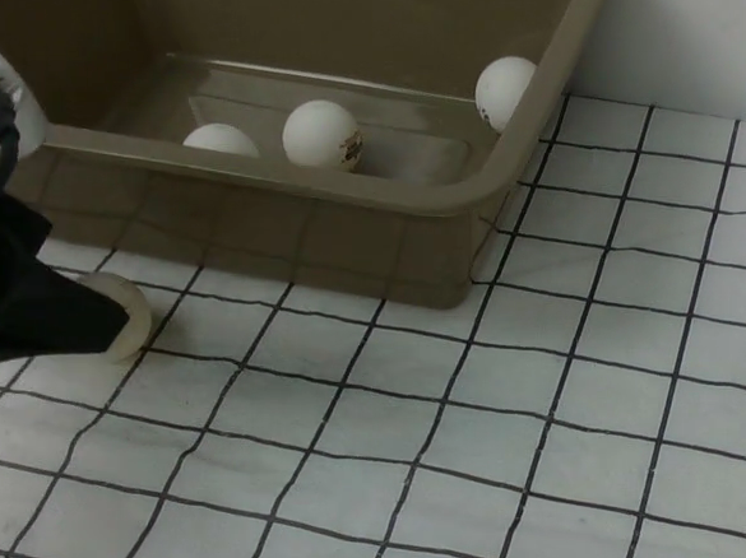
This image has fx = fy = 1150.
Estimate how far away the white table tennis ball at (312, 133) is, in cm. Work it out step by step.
Physical span: about 4.0 cm
Edges: (284, 131), (362, 137)
Span in pixels = sqrt((362 - 284)^2 + (137 - 131)^2) = 78 px
Depth = focal length * physical span / span in pixels = 1150 * 4.0 / 78 = 59.0 cm
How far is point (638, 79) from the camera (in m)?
0.64
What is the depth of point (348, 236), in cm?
50.8
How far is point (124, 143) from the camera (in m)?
0.49
